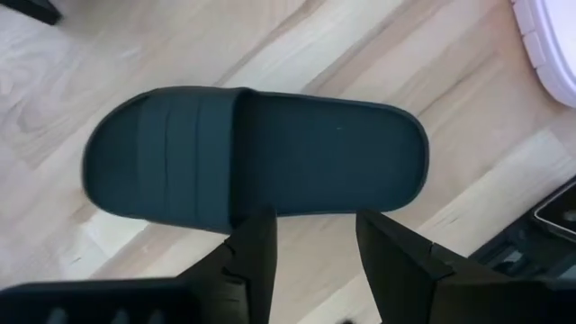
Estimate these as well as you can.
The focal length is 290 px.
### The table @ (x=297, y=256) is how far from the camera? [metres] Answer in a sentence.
The depth of the table @ (x=297, y=256) is 0.231 metres.

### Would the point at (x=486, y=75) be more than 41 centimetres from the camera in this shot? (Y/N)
N

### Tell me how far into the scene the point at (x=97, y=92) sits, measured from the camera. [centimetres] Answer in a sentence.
The point at (x=97, y=92) has a depth from the camera of 22.4 centimetres.

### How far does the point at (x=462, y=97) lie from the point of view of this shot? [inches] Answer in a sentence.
The distance between the lens and the point at (x=462, y=97) is 8.6 inches.

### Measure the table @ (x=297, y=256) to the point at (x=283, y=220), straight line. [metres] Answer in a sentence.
The actual distance between the table @ (x=297, y=256) and the point at (x=283, y=220) is close to 0.031 metres.

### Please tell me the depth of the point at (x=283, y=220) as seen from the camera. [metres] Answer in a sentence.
The camera is separated from the point at (x=283, y=220) by 0.229 metres.

